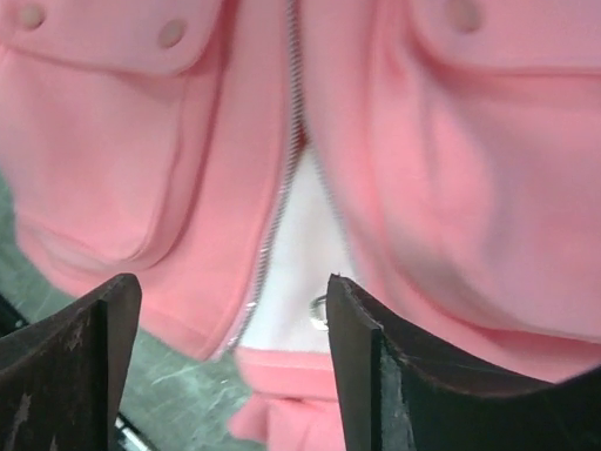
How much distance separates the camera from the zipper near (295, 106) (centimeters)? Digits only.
24.2
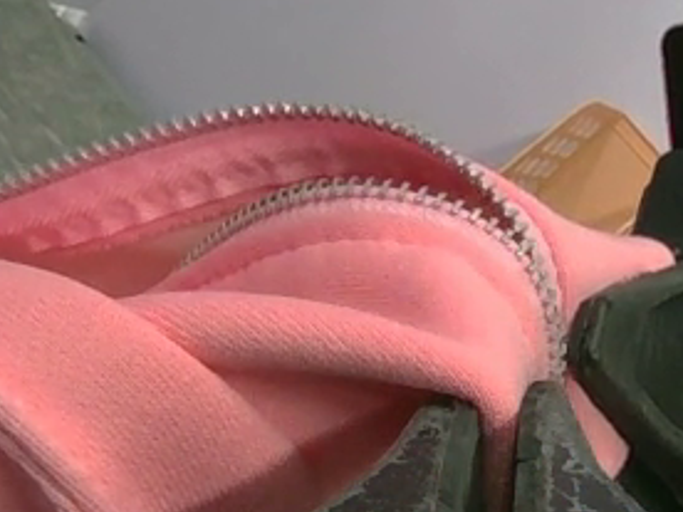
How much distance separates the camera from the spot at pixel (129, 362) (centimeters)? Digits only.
14.1
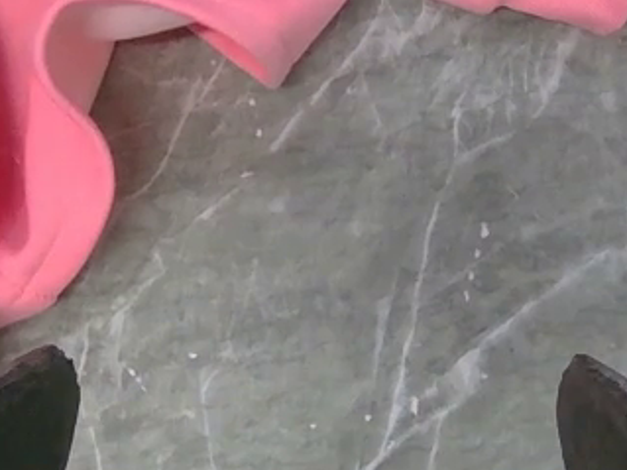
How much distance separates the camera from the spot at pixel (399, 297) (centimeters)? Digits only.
36.6
